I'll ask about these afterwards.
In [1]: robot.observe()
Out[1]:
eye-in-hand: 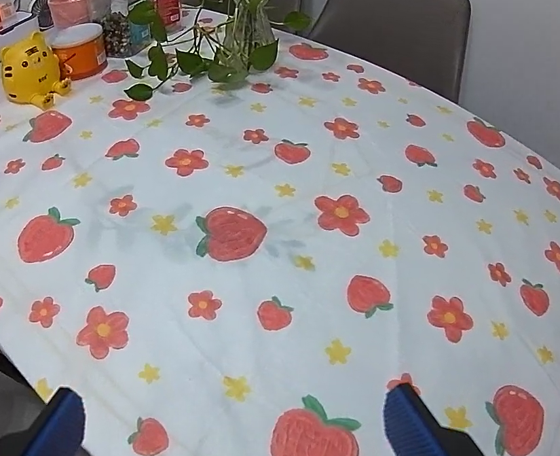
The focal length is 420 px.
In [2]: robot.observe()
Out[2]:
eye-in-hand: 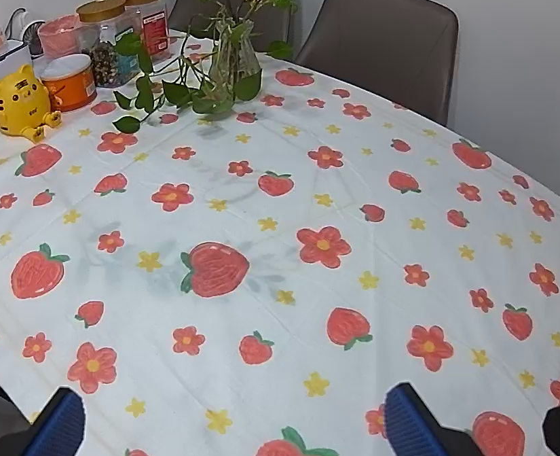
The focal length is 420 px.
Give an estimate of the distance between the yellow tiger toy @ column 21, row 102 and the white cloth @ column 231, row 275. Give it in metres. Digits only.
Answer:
0.502
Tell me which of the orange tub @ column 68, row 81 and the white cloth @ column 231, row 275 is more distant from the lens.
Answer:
orange tub
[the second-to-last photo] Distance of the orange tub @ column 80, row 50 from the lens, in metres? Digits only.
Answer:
0.649
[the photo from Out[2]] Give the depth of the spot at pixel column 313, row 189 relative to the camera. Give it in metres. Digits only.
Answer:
0.591
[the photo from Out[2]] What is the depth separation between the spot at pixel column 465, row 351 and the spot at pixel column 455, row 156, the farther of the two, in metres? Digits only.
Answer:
0.261
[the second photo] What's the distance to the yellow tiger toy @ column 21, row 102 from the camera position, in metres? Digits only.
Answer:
0.607
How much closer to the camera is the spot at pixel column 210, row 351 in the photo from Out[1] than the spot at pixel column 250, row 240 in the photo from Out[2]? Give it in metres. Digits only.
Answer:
0.140
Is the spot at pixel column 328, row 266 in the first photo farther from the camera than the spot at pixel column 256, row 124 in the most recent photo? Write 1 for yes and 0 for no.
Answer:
0
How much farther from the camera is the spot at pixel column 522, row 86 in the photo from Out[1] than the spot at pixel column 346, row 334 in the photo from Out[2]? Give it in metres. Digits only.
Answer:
0.612
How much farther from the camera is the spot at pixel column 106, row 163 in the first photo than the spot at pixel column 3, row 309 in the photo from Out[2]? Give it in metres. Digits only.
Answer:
0.123
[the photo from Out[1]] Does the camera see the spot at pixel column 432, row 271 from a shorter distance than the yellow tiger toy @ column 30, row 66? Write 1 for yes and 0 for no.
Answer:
1
